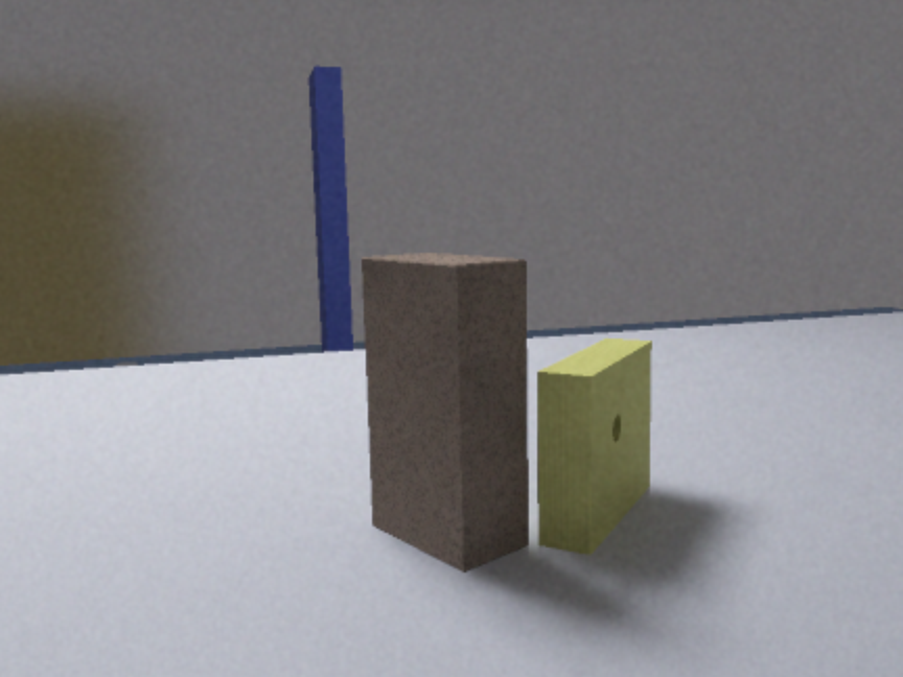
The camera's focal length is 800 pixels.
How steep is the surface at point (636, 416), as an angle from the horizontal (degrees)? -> 90°
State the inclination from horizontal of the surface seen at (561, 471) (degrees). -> 90°
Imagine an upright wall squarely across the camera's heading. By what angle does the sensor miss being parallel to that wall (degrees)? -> 10°
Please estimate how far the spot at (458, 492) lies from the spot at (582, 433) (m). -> 0.060 m
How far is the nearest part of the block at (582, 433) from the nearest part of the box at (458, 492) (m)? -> 0.004 m
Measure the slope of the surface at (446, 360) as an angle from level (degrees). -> 90°
